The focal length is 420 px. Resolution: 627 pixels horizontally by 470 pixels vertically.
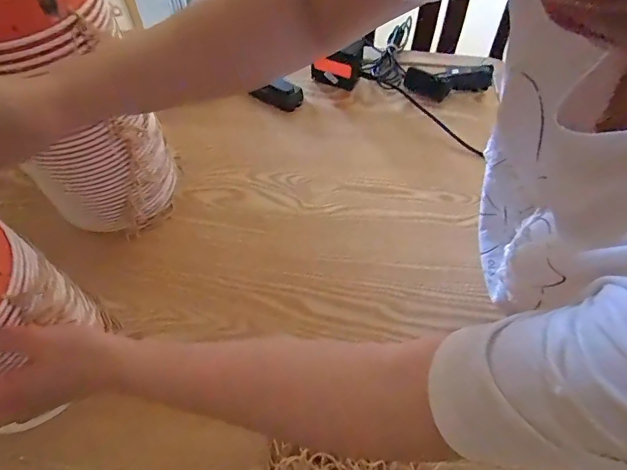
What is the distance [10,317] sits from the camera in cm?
33.6

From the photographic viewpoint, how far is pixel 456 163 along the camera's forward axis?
0.65 m

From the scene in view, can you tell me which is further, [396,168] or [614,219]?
[396,168]

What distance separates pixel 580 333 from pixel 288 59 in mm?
286

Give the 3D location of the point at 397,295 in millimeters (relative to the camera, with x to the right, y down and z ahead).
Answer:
(107, 77, 536)

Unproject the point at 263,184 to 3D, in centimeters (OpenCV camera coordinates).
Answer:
(-7.3, -7.4, 62.4)

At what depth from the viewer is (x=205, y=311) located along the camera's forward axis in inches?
20.43

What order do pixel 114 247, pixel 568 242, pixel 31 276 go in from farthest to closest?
pixel 114 247
pixel 31 276
pixel 568 242

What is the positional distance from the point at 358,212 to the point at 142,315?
0.31 m

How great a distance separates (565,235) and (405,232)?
0.32 meters

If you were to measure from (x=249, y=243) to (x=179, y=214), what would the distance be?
107mm

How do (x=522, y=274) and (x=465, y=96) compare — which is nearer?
(x=522, y=274)

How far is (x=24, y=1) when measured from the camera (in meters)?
0.33

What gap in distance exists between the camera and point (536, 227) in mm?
311

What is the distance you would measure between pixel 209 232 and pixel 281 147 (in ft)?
0.60

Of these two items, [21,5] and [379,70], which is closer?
[21,5]

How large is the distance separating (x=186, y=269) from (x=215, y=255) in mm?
40

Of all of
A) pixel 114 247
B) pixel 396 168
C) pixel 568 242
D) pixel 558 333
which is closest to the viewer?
pixel 558 333

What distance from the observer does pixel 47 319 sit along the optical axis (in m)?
0.37

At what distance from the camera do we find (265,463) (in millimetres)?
421

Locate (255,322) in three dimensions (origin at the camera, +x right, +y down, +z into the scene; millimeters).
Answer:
(-71, 106, 511)

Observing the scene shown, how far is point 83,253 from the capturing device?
0.54 meters

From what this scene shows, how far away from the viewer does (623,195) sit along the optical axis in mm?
225
